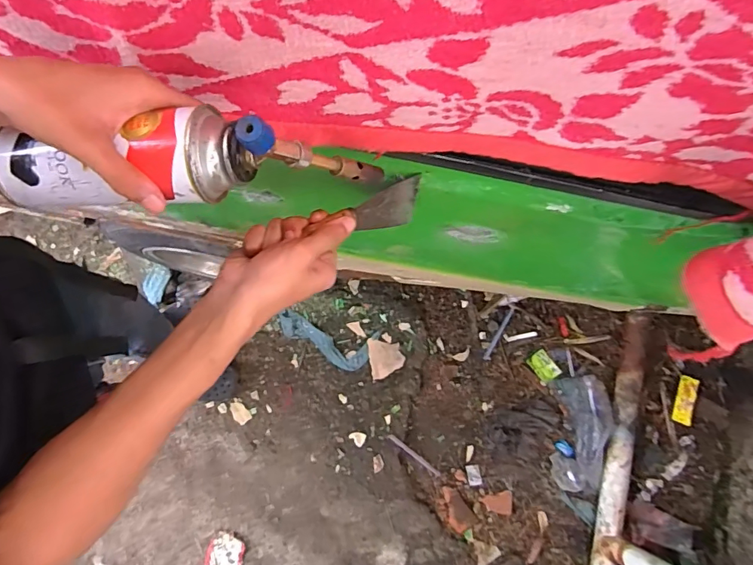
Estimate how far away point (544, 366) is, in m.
1.353
